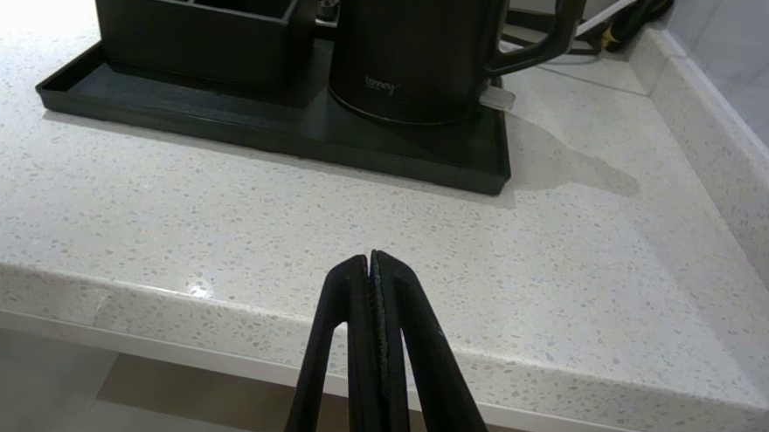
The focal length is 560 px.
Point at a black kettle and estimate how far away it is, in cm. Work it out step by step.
Location: (420, 56)
Opposite edges: (334, 51), (564, 51)
Apparent size = 564 - 334 = 230 px
True size ≈ 17.9 cm
Depth = focal length · true size / apparent size = 560 · 17.9 / 230 = 43.6 cm
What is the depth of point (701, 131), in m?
0.466
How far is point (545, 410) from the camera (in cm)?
31.1
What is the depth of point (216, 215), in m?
0.346
